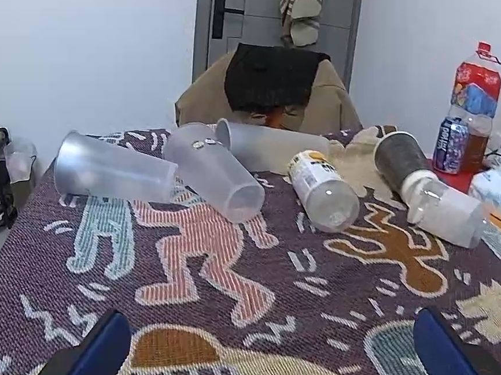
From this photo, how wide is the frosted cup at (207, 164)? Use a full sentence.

To fit around the frosted cup at (207, 164), the fingers should spread 3 inches.

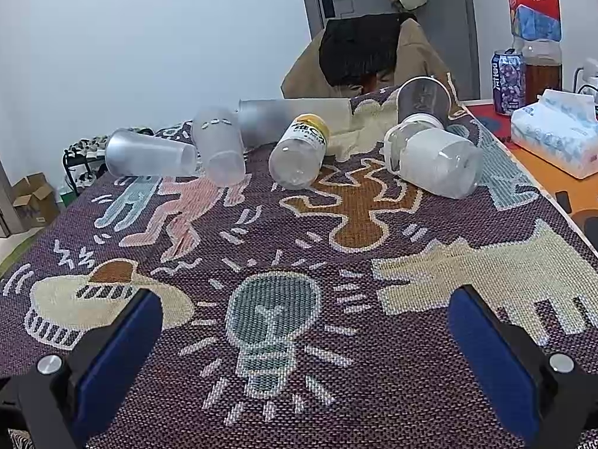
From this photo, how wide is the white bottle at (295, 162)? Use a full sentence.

To fit around the white bottle at (295, 162), the fingers should spread 2 inches.

